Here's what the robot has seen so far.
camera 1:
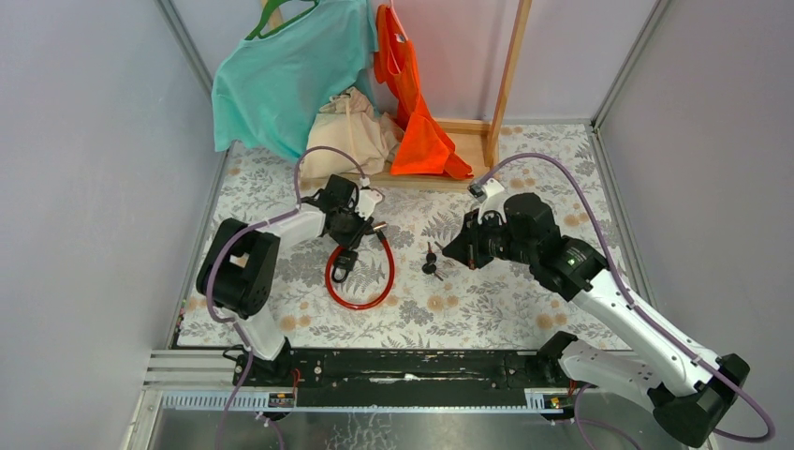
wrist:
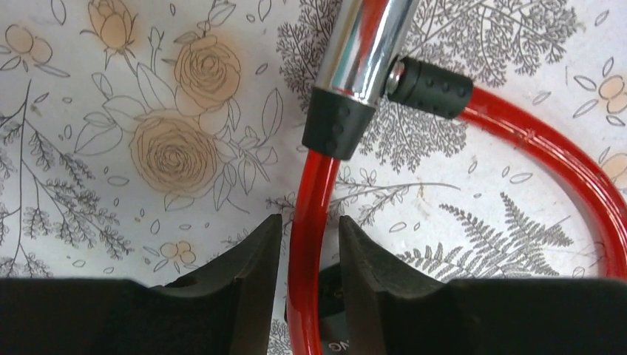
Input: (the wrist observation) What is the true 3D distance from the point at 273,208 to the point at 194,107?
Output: 6 cm
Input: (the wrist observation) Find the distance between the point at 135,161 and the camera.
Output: 14 cm
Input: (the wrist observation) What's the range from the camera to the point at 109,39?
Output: 12 cm
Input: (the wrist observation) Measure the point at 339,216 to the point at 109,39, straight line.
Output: 12 cm
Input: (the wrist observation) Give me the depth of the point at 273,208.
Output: 15 cm
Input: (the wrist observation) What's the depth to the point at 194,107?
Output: 13 cm
